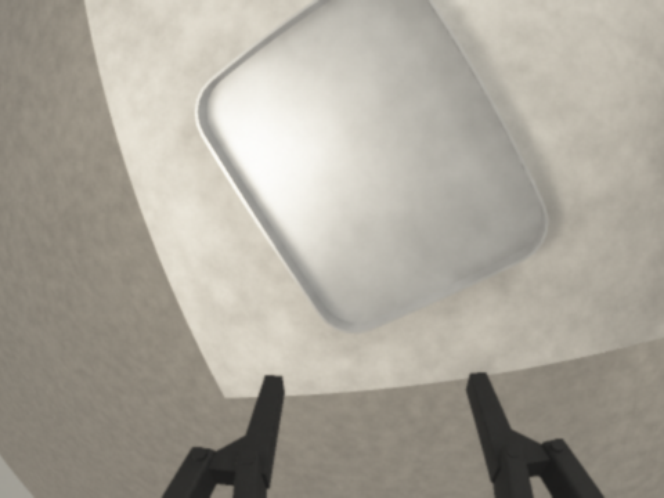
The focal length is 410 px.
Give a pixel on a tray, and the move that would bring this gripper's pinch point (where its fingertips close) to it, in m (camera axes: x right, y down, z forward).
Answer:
(372,159), offset (0.023, -0.133, 0.241)

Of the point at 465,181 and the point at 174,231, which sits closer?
the point at 465,181

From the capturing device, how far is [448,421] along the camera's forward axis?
1.243m

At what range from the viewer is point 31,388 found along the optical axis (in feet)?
6.427

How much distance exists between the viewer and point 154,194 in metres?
0.460

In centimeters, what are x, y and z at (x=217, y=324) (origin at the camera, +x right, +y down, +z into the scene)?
(-14.7, 9.6, 50.6)

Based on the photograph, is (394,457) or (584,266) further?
(394,457)

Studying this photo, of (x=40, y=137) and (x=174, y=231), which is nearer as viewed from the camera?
(x=174, y=231)

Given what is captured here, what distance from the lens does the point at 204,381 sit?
144.7 cm

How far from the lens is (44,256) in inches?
57.65

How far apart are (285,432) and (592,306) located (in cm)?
132.1

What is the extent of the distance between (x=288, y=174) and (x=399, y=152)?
0.371 ft

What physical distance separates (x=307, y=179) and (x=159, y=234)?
0.690ft

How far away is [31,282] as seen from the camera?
156.2 cm

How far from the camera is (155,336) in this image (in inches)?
56.27

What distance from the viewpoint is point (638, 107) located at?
296 millimetres

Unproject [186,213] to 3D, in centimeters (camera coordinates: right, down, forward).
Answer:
(-17.1, -4.1, 45.8)

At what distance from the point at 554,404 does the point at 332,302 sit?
1.083 meters
